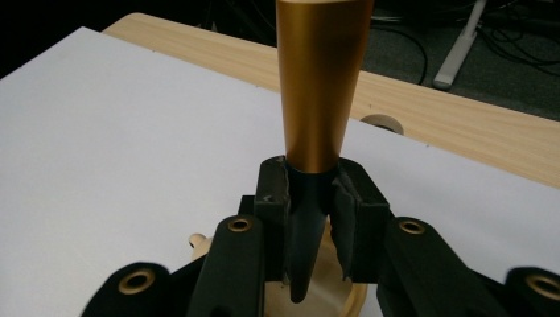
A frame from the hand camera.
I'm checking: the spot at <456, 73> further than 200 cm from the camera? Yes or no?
no
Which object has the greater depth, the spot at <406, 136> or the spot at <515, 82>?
spot at <515, 82>
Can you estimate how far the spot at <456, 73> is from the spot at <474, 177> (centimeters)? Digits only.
113.8
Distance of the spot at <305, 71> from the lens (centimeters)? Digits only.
6.5
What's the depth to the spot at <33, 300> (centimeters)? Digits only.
24.1
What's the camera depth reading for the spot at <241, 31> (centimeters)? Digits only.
133.7
